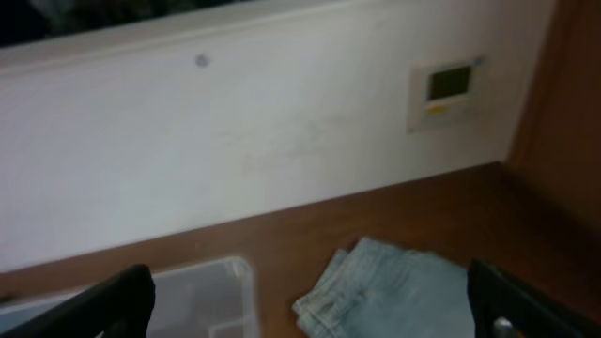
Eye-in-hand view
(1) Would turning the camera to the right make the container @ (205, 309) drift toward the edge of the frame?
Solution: yes
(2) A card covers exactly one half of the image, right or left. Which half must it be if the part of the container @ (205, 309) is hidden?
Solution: left
